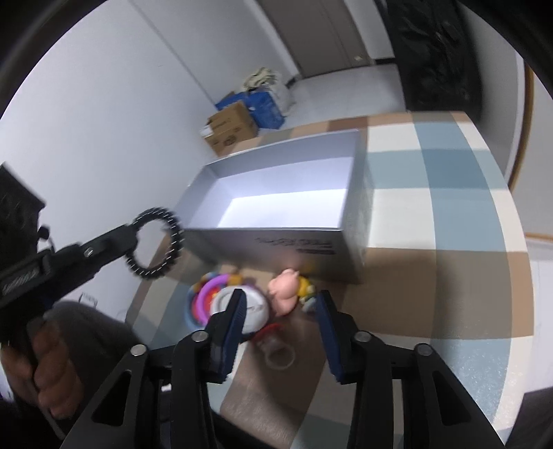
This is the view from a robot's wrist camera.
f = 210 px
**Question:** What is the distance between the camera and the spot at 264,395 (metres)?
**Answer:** Approx. 0.121 m

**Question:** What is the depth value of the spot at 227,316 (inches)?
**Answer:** Approx. 3.4 in

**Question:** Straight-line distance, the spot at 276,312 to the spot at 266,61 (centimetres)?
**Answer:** Approx. 232.3 cm

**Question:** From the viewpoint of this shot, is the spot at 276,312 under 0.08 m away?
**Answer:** Nope

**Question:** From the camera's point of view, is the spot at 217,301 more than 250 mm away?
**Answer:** Nope

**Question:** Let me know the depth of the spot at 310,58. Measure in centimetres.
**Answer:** Approx. 173.5 cm

